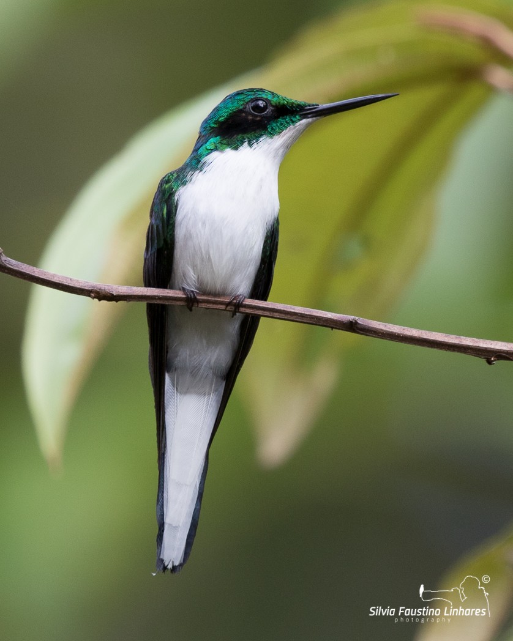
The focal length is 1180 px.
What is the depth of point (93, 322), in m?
0.196
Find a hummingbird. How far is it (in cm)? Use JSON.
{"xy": [213, 262], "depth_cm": 20.7}
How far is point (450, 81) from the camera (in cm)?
20.8
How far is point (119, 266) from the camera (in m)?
0.197
